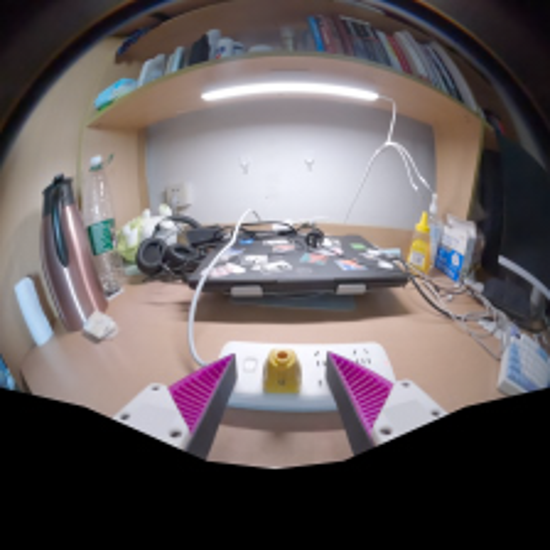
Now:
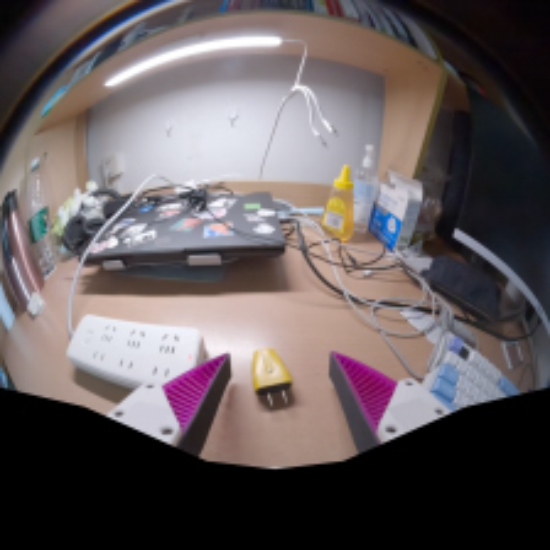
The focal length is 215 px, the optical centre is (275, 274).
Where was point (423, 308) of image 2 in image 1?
[488, 317]
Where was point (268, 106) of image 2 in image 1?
[344, 155]
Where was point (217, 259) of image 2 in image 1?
[362, 288]
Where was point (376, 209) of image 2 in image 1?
[441, 248]
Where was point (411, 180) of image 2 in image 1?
[465, 221]
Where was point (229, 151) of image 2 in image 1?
[306, 194]
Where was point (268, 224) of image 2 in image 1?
[384, 261]
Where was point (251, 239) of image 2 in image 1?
[383, 272]
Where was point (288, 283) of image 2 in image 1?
[405, 308]
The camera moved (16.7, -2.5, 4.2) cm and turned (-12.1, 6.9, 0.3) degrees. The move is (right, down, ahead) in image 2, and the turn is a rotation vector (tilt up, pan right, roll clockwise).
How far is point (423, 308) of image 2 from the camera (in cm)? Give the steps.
In image 1: (488, 317)
Lens distortion: too large to triangulate
Depth ≈ 26.6 cm
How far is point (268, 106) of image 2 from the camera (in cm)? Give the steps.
In image 1: (344, 155)
Lens distortion: too large to triangulate
Depth ≈ 49.7 cm
